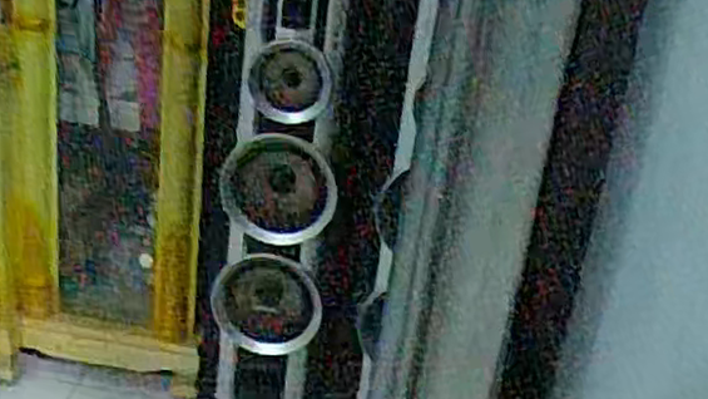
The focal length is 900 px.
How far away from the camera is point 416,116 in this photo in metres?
1.459

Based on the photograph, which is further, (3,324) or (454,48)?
(3,324)

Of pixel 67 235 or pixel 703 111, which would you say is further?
pixel 67 235

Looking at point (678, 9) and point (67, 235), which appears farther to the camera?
point (67, 235)

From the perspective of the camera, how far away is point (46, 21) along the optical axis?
158.0 centimetres

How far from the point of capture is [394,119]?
151.4 centimetres

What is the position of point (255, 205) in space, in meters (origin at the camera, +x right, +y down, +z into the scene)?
(-0.190, 0.011, 1.715)

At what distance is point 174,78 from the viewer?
5.354 feet

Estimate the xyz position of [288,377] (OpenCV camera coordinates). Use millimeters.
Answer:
(-131, 355, 1802)

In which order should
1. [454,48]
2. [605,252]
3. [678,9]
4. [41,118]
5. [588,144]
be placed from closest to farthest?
[678,9] → [588,144] → [605,252] → [454,48] → [41,118]

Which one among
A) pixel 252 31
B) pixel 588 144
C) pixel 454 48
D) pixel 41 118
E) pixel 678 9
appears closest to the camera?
pixel 678 9

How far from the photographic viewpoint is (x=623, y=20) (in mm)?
892

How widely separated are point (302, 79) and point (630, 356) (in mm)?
714

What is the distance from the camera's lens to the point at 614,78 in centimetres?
93.8

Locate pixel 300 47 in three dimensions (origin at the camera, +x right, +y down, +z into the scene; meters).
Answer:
(-0.090, -0.255, 1.494)

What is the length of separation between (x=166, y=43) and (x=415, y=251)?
0.583m

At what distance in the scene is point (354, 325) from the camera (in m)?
1.728

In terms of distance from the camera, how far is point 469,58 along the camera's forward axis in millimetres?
1332

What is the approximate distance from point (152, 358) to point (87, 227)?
0.301 m

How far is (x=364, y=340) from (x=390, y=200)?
1.031ft

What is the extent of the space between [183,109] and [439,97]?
528mm

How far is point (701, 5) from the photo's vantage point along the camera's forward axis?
832 millimetres

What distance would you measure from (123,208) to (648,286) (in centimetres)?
110.3
